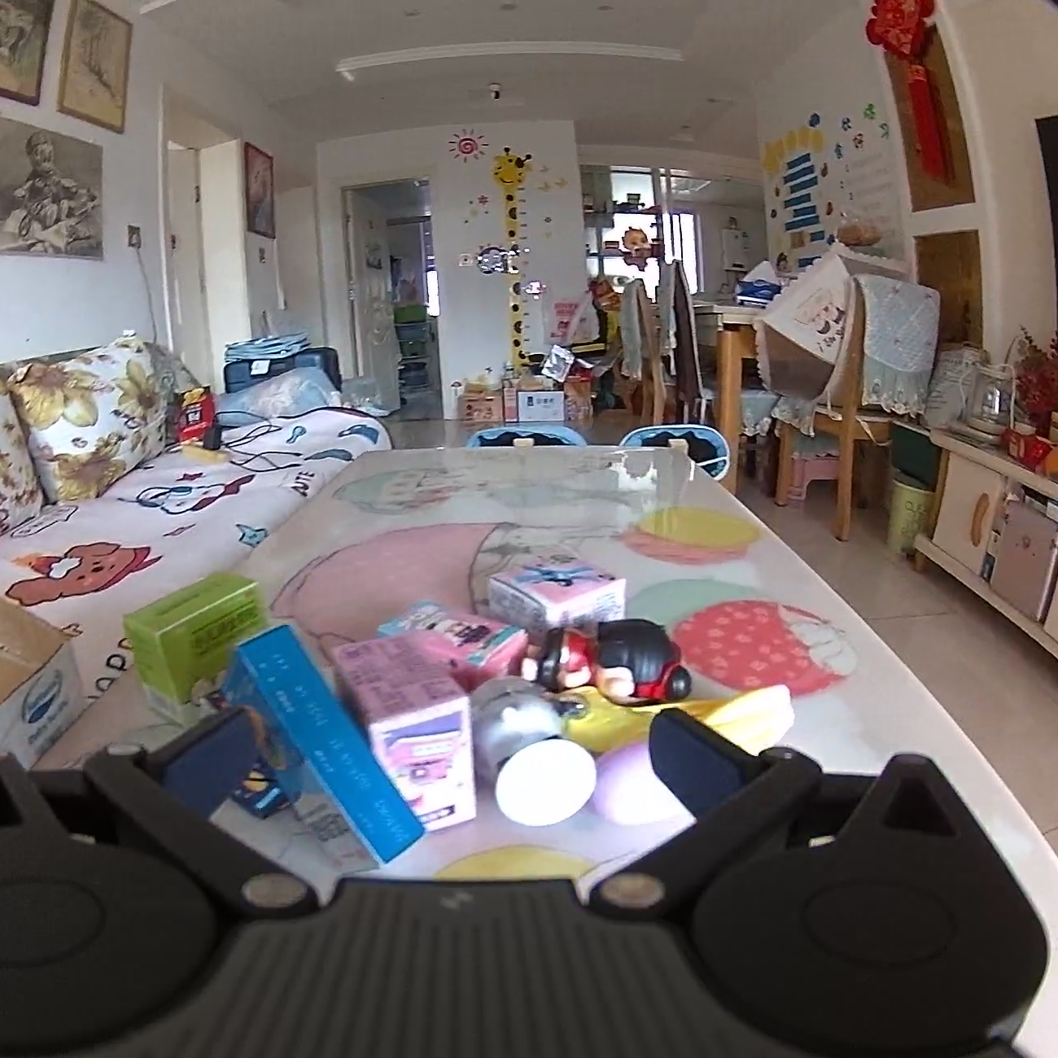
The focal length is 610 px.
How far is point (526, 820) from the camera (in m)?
0.232
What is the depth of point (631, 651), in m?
0.305
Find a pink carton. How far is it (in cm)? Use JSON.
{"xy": [407, 696], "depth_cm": 23.4}
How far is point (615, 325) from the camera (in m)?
3.743
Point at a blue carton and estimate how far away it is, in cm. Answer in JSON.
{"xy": [338, 791], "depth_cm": 20.0}
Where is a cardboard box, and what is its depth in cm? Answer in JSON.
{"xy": [185, 637], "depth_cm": 31.8}
